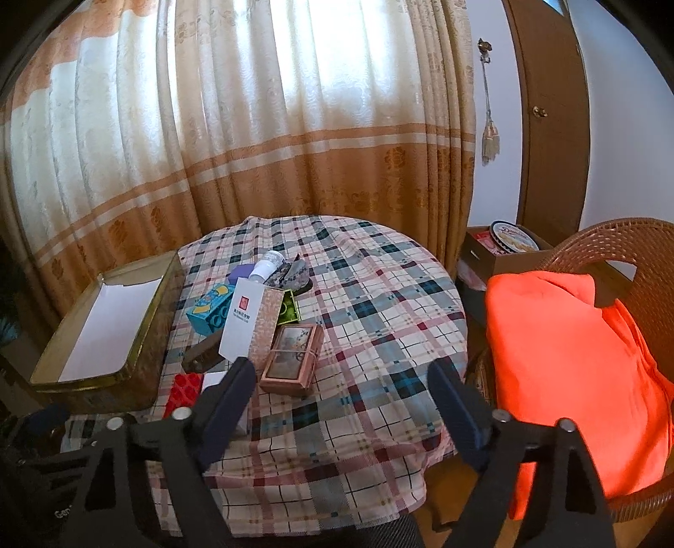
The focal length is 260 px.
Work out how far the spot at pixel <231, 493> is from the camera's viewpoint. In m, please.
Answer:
0.12 metres
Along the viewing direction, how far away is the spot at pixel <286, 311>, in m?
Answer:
0.26 metres
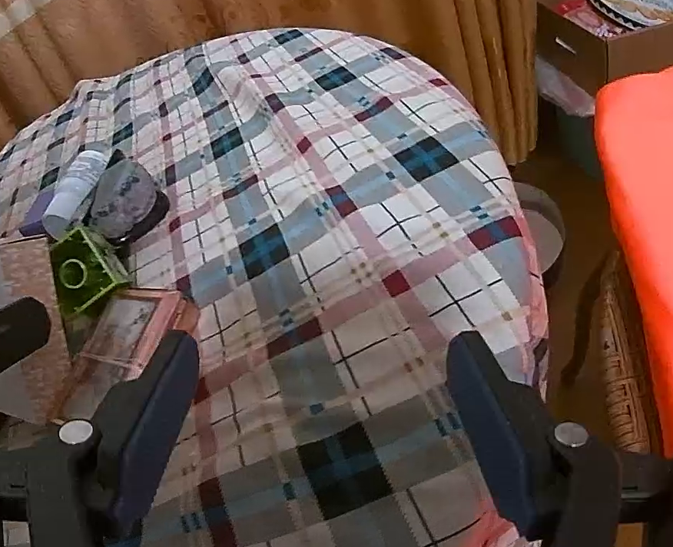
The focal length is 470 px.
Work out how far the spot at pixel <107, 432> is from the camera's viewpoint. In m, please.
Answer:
0.07 metres
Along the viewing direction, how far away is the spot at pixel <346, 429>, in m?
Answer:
0.13 metres
